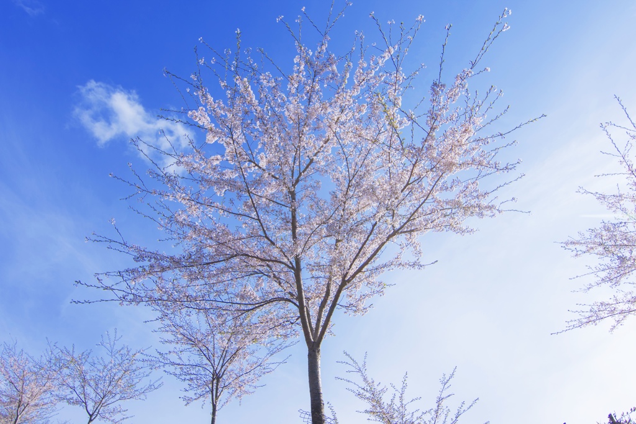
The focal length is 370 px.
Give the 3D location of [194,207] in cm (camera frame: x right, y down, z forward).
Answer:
(-230, -9, 693)

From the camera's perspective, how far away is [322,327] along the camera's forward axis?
22.3 feet

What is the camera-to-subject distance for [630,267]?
9.45 metres

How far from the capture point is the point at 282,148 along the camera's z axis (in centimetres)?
732

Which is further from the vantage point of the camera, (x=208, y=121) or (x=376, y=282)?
(x=376, y=282)

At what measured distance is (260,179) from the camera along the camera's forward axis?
7211 mm

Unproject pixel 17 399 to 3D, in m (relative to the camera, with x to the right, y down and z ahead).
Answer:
(-13.75, 8.57, 17.00)

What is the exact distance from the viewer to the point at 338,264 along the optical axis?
22.5 ft

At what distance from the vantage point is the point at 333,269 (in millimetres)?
6836

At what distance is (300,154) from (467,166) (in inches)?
126

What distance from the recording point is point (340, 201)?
7.01 m

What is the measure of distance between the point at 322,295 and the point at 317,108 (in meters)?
3.92

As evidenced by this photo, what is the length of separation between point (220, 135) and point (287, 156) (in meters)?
1.33

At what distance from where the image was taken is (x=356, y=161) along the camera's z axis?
24.8ft

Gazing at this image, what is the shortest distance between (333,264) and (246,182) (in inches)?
86.3

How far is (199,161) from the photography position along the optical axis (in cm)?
720

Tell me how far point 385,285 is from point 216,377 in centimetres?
745

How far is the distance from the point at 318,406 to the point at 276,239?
295cm

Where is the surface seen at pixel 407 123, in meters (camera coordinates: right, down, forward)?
(1.67, -1.66, 6.96)
